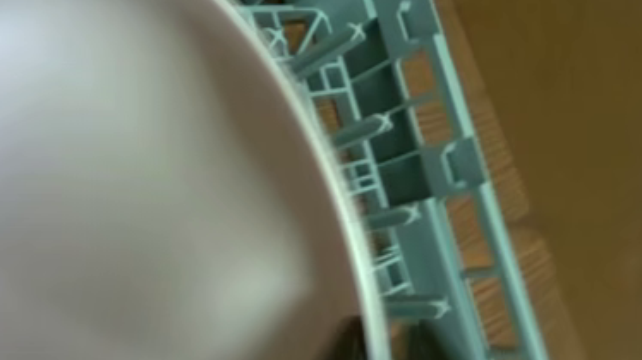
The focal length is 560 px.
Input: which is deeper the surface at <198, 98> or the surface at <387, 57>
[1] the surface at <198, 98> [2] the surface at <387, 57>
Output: [2] the surface at <387, 57>
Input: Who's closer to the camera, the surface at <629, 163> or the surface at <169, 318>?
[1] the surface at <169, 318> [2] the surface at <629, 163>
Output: [1] the surface at <169, 318>
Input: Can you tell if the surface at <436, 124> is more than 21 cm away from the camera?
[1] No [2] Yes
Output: [2] Yes
